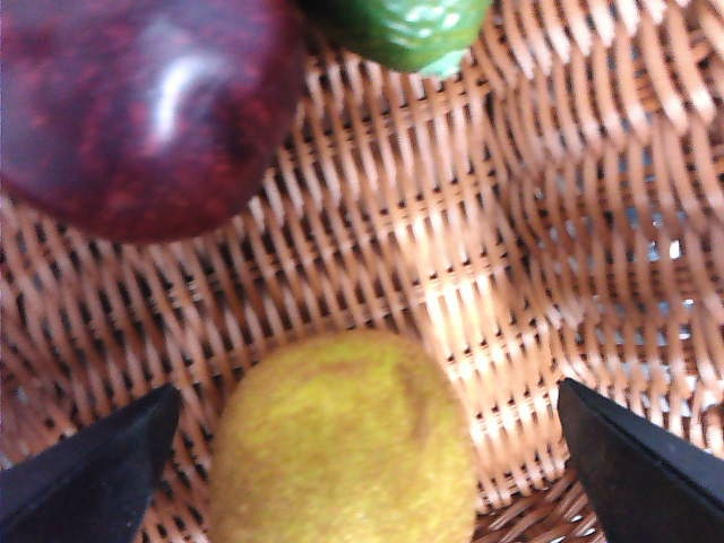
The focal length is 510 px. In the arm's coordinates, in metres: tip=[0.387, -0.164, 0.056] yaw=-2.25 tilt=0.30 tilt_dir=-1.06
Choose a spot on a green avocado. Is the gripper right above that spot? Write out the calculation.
Green avocado: at (423, 36)
Where the gripper would land: (374, 395)
Gap right in the image: about 0.007 m
Gap up in the image: about 0.076 m
Image right, in the arm's axes = (cos(yaw), sin(yaw)) = (cos(-2.25), sin(-2.25)) = (-0.628, -0.778)
Image up, in the arm's axes = (-sin(yaw), cos(yaw)) = (0.778, -0.628)
Move = gap right * image right + gap up * image up = 0.007 * (-0.628, -0.778) + 0.076 * (0.778, -0.628) = (0.055, -0.053) m
Target = tip + move = (0.387, -0.164) + (0.055, -0.053) = (0.442, -0.217) m
Length of the move = sqrt(0.055^2 + (-0.053)^2) = 0.076 m
Lined up (within 0.02 m)? 0.076 >= 0.02, so no
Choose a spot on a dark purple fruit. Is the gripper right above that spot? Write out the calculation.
Dark purple fruit: at (149, 108)
Where the gripper would land: (374, 395)
Gap right in the image: about -0.037 m
Gap up in the image: about 0.057 m
Image right, in the arm's axes = (cos(yaw), sin(yaw)) = (cos(-2.25), sin(-2.25)) = (-0.628, -0.778)
Image up, in the arm's axes = (-sin(yaw), cos(yaw)) = (0.778, -0.628)
Move = gap right * image right + gap up * image up = -0.037 * (-0.628, -0.778) + 0.057 * (0.778, -0.628) = (0.068, -0.007) m
Target = tip + move = (0.387, -0.164) + (0.068, -0.007) = (0.455, -0.171) m
Length of the move = sqrt(0.068^2 + (-0.007)^2) = 0.068 m
Lined up (within 0.02 m)? 0.068 >= 0.02, so no
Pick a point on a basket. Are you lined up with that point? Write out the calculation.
Basket: at (516, 214)
Where the gripper would land: (374, 395)
Gap right in the image: about 0.042 m
Gap up in the image: about 0.044 m
Image right, in the arm's axes = (cos(yaw), sin(yaw)) = (cos(-2.25), sin(-2.25)) = (-0.628, -0.778)
Image up, in the arm's axes = (-sin(yaw), cos(yaw)) = (0.778, -0.628)
Move = gap right * image right + gap up * image up = 0.042 * (-0.628, -0.778) + 0.044 * (0.778, -0.628) = (0.008, -0.060) m
Target = tip + move = (0.387, -0.164) + (0.008, -0.060) = (0.395, -0.224) m
Length of the move = sqrt(0.008^2 + (-0.060)^2) = 0.061 m
Lined up (within 0.02 m)? 0.061 >= 0.02, so no
